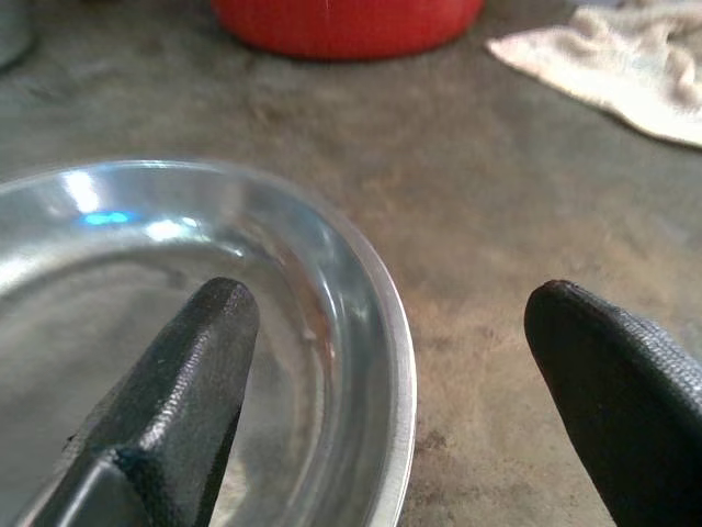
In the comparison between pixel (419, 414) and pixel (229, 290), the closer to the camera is pixel (229, 290).
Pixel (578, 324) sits 8.1cm from the camera.
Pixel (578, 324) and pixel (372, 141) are 18.5cm apart.
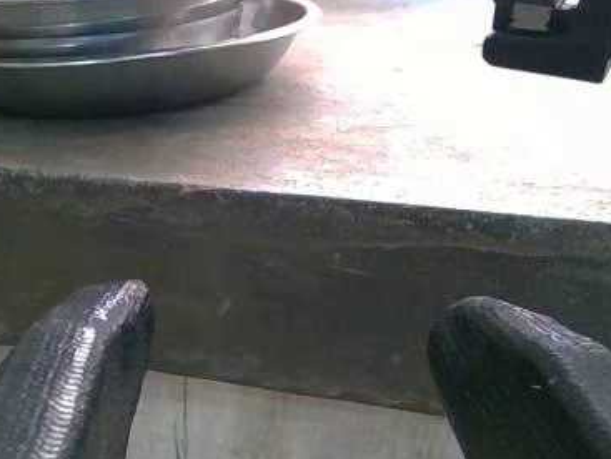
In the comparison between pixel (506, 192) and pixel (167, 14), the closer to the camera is pixel (506, 192).
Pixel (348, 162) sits 22.3cm from the camera.
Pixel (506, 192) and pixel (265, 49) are 12.3cm apart.
